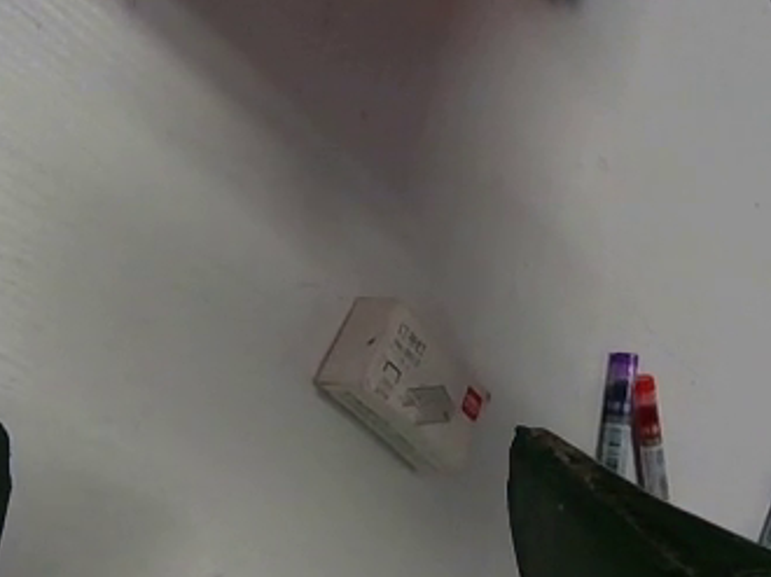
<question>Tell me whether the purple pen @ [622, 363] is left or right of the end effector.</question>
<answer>right</answer>
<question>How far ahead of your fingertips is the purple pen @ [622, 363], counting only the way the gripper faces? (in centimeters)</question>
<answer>about 14.2 centimeters</answer>
